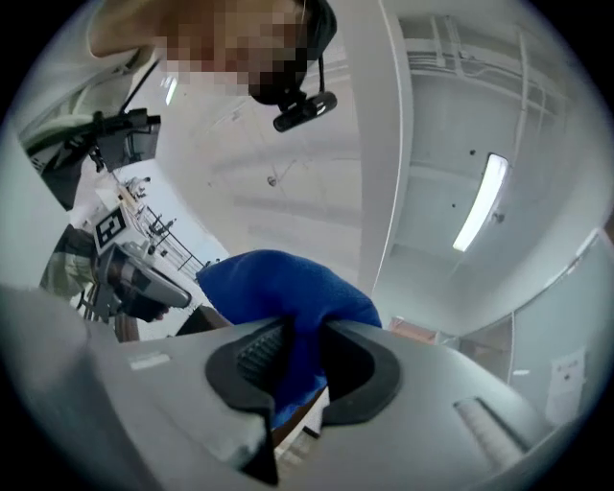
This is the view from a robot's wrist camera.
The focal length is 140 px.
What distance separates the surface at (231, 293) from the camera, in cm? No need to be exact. 11 cm or so.
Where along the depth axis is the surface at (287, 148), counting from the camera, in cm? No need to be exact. Approximately 221 cm.
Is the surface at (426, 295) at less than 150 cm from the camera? no
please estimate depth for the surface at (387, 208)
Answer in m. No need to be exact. That's 0.92 m.
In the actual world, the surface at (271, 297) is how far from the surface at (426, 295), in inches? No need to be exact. Best guess: 147 in.
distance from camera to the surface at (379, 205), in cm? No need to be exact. Looks like 94 cm.
